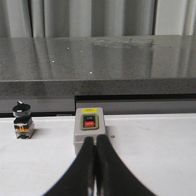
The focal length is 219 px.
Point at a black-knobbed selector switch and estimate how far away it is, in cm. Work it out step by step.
Location: (22, 120)
Opposite edges: (21, 101), (25, 138)
Apparent size = √((25 − 21)² + (138 − 101)²) = 37 px
Real size ≈ 7.7 cm
Depth = focal length × real size ÷ apparent size = 219 × 7.7 ÷ 37 = 45.6 cm
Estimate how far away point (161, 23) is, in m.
1.054
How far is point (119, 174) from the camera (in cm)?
7.8
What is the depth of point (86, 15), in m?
1.043
